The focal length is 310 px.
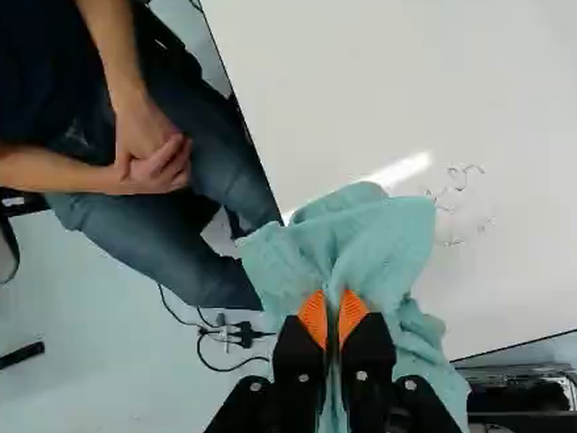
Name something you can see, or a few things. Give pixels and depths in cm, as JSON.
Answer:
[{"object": "white tabletop", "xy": [529, 79], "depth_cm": 28.0}, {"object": "towel", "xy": [350, 245], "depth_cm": 17.5}]

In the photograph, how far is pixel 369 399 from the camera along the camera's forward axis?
108mm

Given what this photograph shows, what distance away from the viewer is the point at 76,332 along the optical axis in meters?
1.820

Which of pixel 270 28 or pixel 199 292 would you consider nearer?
pixel 270 28

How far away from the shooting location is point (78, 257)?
1.826 meters

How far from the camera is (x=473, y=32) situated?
30.5cm

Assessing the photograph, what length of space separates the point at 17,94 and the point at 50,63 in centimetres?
7.6

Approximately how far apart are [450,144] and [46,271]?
2274 mm

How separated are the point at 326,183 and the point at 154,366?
62.40 inches

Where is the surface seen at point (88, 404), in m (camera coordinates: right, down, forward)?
(-1.089, 1.034, 1.766)

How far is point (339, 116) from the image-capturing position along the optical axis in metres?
0.363

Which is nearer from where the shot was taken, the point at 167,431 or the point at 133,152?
the point at 133,152

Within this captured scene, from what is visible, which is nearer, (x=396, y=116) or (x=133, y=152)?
(x=396, y=116)

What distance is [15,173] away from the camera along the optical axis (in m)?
0.640

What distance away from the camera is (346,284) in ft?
0.554

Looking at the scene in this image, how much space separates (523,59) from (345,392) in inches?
13.29

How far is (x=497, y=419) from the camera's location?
2.054ft

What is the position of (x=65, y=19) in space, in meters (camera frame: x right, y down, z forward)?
(-0.384, -0.340, 0.629)
